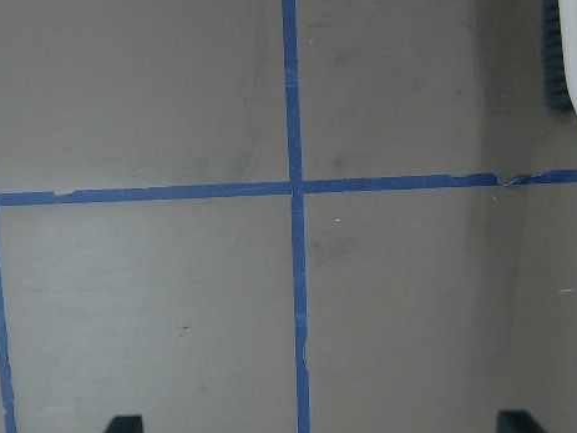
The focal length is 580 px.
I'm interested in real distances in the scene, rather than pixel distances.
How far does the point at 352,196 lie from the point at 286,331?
121 mm

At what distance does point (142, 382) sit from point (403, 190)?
0.861 feet

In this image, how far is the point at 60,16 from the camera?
431 millimetres

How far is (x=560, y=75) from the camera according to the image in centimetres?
42.8

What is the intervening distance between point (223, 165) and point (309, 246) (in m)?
0.092

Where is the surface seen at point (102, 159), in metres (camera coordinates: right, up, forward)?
(-0.145, 0.045, 0.446)

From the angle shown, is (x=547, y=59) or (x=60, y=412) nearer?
(x=547, y=59)

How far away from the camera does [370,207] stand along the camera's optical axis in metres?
0.449

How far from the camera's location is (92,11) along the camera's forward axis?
0.430 metres

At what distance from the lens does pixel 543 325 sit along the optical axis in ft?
1.512

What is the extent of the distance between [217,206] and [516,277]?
241 millimetres

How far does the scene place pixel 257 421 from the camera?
476 millimetres

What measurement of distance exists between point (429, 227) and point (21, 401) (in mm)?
364

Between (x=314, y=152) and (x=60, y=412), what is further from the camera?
(x=60, y=412)

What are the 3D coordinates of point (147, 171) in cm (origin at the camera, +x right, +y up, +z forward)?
(-11.0, 3.5, 44.8)

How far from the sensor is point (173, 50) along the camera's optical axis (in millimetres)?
433

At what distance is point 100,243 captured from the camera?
45.7 cm

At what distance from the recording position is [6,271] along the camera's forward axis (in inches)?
18.16

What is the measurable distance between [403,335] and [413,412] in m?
0.066

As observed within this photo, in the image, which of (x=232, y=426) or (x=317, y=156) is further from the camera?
(x=232, y=426)

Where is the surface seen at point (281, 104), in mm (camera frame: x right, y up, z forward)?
(-6, 85, 438)
